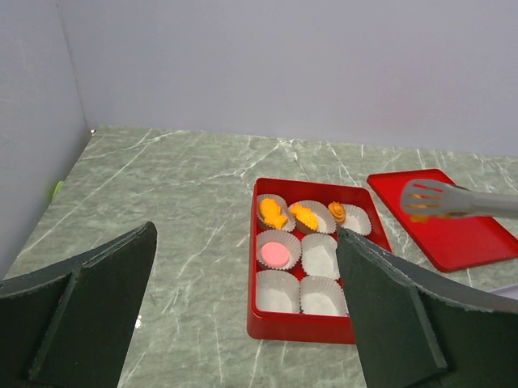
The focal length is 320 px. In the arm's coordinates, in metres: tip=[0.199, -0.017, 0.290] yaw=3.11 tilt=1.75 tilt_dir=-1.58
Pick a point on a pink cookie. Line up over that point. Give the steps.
Pink cookie: at (275, 252)
Spot straight below the gripper: below the image
Gap right in the image ≈ 0.067 m
Gap up in the image ≈ 0.215 m
Image right, in the arm's axes = (cos(yaw), sin(yaw)) = (cos(3.11), sin(3.11)) = (-1.000, 0.032)
Image up, in the arm's axes = (-sin(yaw), cos(yaw)) = (-0.032, -1.000)
Move = gap right * image right + gap up * image up = 0.067 * (-1.000, 0.032) + 0.215 * (-0.032, -1.000) = (-0.074, -0.213) m
Target = tip + move = (0.199, -0.017) + (-0.074, -0.213) = (0.125, -0.230) m
Distance to move = sqrt((-0.074)^2 + (-0.213)^2) = 0.225 m
Lined up before moving (within 0.02 m)? 0.225 >= 0.02, so no
